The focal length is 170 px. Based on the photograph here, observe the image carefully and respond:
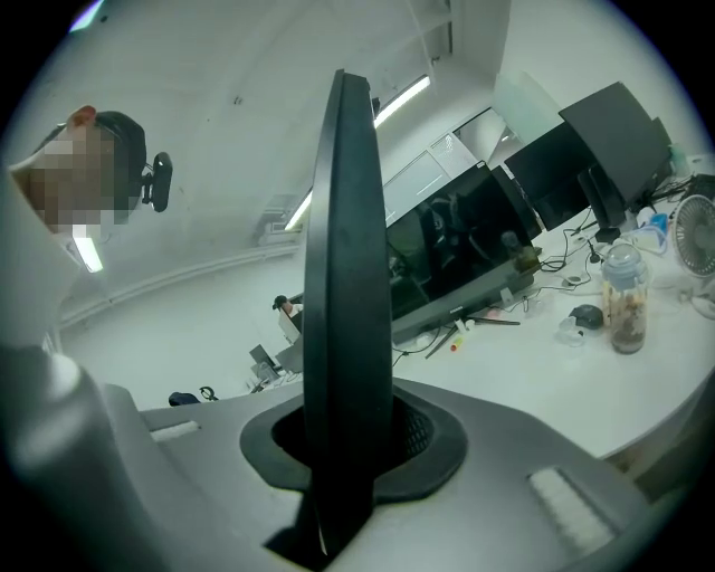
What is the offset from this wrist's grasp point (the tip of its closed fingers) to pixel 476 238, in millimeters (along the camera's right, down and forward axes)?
(365, -204, 333)

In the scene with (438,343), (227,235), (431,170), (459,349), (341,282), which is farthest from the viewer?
(227,235)

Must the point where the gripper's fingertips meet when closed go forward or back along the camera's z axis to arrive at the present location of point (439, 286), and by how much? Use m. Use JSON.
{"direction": "forward", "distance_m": 0.428}

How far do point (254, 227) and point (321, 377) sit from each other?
13.174ft

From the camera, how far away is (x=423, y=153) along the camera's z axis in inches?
93.36

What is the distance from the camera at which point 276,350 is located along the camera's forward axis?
9.573 ft

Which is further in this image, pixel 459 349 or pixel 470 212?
pixel 459 349

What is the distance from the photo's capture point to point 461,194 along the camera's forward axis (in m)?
0.420

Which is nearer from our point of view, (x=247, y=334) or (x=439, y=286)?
(x=439, y=286)

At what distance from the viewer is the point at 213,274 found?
105.55 inches

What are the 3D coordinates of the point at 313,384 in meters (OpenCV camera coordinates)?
(-0.019, 0.040, 0.063)

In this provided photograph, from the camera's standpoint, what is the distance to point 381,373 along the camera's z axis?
0.222ft

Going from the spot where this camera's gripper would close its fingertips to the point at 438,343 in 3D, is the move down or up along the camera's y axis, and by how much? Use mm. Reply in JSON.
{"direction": "down", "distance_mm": 157}

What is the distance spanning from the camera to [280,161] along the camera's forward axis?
7.749 ft

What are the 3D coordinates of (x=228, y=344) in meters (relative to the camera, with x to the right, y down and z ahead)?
(-2.206, 0.961, 2.374)

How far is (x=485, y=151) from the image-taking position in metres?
1.953

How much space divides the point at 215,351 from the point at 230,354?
26.7 centimetres

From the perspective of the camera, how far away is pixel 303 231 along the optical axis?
399.5 cm

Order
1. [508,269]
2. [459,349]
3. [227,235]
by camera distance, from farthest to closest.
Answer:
[227,235] → [459,349] → [508,269]

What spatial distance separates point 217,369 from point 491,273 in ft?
11.097

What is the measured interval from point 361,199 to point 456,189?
0.513 metres

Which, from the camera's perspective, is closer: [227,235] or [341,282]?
[341,282]

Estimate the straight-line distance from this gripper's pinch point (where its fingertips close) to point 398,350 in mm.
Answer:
716

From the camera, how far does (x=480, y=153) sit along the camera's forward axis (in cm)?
200.1

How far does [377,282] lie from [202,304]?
3.559m

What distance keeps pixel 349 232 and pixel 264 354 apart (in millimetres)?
2567

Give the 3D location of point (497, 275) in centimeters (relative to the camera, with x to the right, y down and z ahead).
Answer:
(43.7, -4.0, 44.1)
